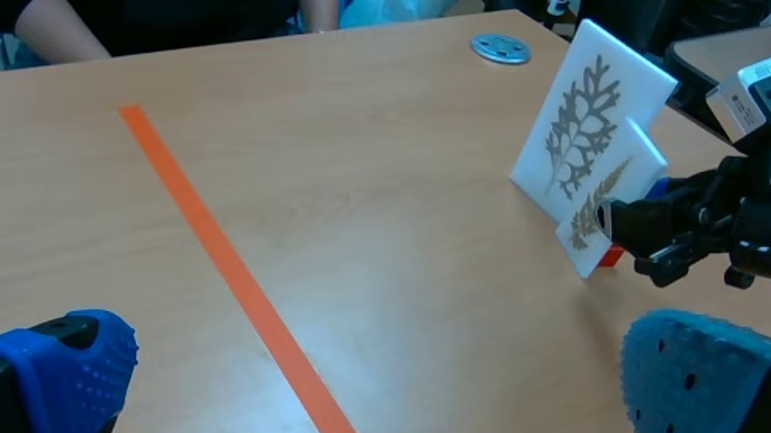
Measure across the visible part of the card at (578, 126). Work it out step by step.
True size ~ 14.4 cm
Edge pixels: (530, 196), (632, 50)
Size in the image = sqrt((632 - 530)**2 + (196 - 50)**2) = 178 px
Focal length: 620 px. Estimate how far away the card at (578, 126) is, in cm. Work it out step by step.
Depth = focal length * true size / size in the image = 620 * 14.4 / 178 = 50.2 cm
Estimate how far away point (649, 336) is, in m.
0.103
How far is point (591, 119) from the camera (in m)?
0.476
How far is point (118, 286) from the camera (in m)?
0.414
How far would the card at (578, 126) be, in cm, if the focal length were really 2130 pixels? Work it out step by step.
Depth = focal length * true size / size in the image = 2130 * 14.4 / 178 = 172.3 cm
